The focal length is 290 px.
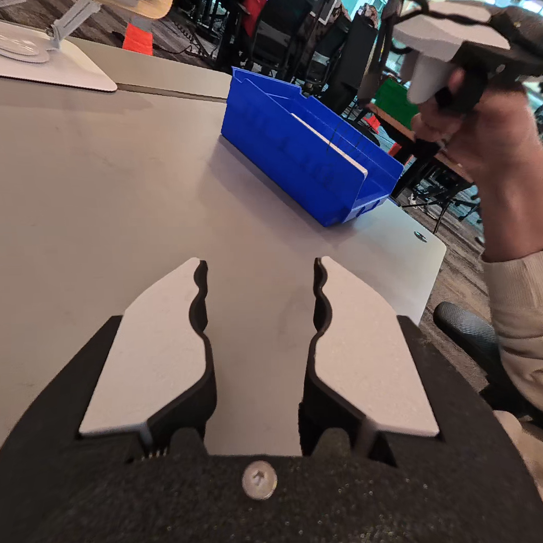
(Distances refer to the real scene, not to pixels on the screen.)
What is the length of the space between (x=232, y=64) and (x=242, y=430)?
3.881m

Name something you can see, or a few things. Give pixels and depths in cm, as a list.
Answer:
- strap (383, 44): 21.2 cm
- blue bin (310, 158): 43.3 cm

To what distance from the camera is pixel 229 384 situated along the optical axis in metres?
0.217

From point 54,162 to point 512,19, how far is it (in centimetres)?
43.6

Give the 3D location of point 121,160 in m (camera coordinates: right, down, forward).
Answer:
(-0.180, -0.132, 0.345)

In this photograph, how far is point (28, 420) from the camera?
0.195 feet

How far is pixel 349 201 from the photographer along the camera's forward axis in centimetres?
42.1

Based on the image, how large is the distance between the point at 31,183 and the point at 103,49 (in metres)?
0.450

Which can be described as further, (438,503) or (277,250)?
(277,250)

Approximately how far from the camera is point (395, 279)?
459 mm

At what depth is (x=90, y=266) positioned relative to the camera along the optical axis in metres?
0.231

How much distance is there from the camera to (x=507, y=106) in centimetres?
26.7

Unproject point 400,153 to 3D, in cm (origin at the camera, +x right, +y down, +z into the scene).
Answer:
(73.5, -66.9, 168.4)

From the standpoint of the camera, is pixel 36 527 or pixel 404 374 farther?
pixel 404 374

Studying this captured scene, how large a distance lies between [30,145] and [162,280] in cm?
30.6

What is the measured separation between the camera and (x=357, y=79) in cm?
211.8

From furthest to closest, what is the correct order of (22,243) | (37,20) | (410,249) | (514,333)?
(37,20), (410,249), (514,333), (22,243)

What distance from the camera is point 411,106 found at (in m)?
1.541
